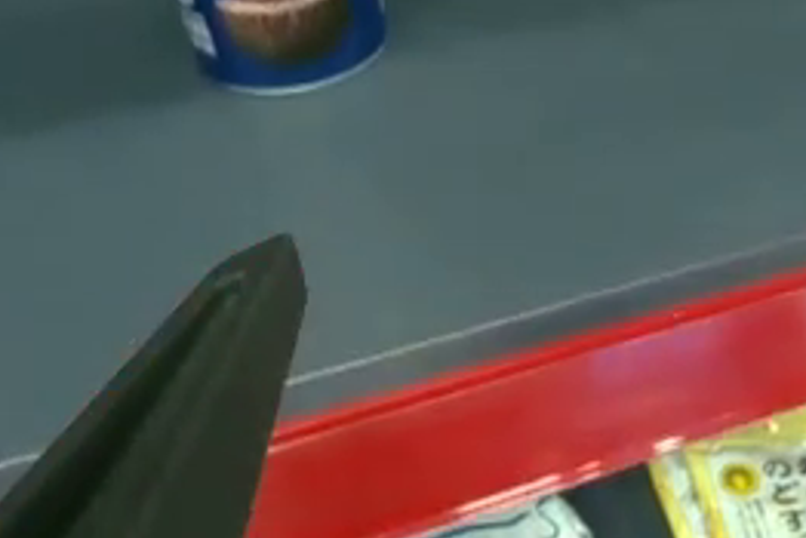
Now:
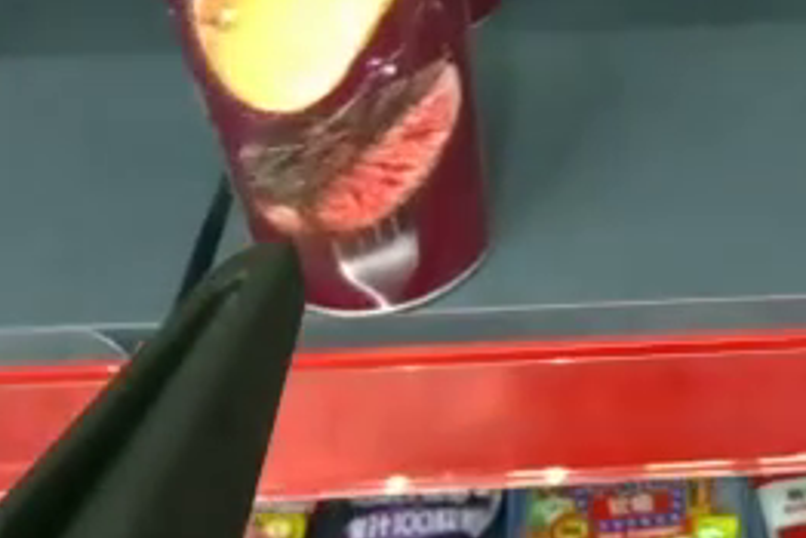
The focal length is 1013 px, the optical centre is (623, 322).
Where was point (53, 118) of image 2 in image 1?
out of view
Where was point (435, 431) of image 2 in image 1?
out of view
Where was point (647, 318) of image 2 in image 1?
out of view
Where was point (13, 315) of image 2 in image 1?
out of view
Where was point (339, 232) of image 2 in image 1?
out of view
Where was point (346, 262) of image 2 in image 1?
out of view
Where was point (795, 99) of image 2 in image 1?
out of view
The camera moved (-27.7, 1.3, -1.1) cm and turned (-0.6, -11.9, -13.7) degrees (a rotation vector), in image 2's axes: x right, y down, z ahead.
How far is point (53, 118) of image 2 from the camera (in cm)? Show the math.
Same point in image 1: out of view, so can't triangulate
Depth ≈ 32.7 cm
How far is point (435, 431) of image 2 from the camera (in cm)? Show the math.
Same point in image 1: out of view, so can't triangulate
Depth ≈ 26.3 cm
